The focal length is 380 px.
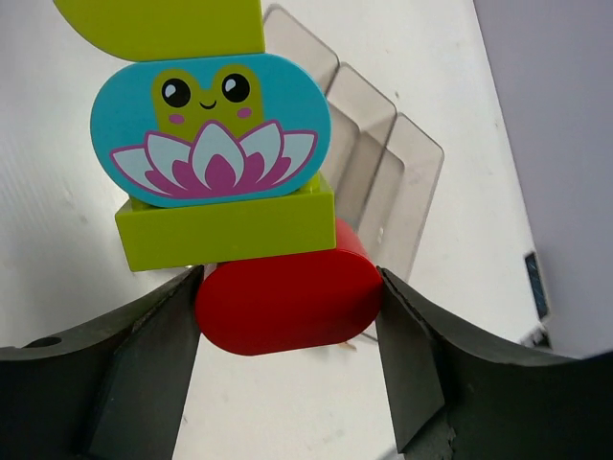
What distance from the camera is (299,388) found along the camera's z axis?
0.37m

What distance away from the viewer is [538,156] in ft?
1.85

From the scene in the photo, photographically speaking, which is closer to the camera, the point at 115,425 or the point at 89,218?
the point at 115,425

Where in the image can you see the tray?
(383,144)

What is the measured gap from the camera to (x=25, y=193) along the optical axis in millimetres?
270

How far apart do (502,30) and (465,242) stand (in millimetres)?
329

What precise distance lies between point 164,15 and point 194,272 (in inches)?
3.34

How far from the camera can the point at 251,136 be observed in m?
0.10

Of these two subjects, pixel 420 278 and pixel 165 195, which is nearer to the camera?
pixel 165 195

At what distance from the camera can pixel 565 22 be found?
492mm

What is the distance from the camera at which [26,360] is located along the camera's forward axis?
5.7cm

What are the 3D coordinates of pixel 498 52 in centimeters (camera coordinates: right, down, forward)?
(29.4, -28.1, 56.8)

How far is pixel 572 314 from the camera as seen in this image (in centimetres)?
59.1

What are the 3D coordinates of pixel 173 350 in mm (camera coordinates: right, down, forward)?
(-41, 35, 115)

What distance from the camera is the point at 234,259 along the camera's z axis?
0.11 meters

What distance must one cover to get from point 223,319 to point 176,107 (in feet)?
0.22

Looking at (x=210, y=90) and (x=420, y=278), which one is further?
(x=420, y=278)

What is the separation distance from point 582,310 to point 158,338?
2.205 feet
